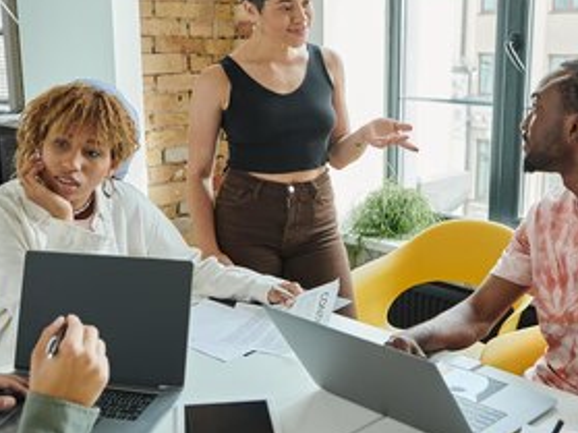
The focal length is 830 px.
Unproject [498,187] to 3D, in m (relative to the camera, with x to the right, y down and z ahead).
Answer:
(0.84, -0.12, 3.37)

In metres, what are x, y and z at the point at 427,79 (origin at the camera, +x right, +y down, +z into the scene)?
(0.61, -0.60, 3.65)

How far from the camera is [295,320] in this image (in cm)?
142

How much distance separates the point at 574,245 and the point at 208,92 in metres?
1.20

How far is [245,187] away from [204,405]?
1104 mm

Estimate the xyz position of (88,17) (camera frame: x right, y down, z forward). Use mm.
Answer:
(-853, -843, 3498)

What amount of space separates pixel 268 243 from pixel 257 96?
0.45 m

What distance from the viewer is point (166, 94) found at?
373 centimetres

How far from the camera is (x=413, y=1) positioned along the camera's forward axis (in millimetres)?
3677

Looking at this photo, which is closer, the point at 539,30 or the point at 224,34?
the point at 539,30

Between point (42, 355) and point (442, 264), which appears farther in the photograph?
point (442, 264)

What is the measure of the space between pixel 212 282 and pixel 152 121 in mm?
1788

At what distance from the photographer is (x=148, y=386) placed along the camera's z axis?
1593 millimetres

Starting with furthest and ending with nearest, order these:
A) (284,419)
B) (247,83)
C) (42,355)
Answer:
1. (247,83)
2. (284,419)
3. (42,355)

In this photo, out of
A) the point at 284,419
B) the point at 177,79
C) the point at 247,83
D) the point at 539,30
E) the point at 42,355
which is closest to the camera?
the point at 42,355

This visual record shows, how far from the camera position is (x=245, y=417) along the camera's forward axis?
57.6 inches

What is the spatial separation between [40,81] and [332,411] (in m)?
2.87

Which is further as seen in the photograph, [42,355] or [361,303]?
[361,303]

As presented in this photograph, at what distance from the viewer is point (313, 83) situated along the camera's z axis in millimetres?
2545

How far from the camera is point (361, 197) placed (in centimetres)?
370

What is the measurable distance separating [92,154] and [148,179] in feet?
6.10

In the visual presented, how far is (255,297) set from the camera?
205 centimetres

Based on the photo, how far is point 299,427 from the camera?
1435 mm
